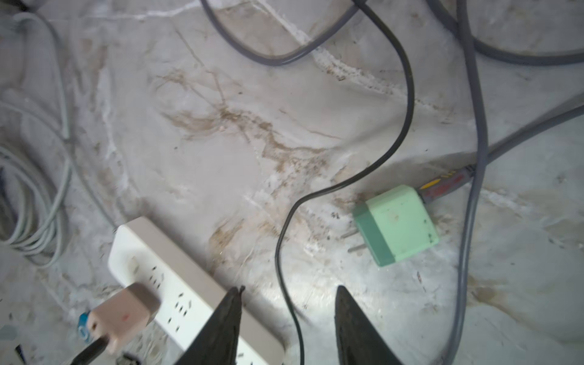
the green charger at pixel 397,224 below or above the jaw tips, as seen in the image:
Above.
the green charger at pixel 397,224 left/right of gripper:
Right.
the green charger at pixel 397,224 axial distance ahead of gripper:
51 millimeters.
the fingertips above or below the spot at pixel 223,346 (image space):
Above.
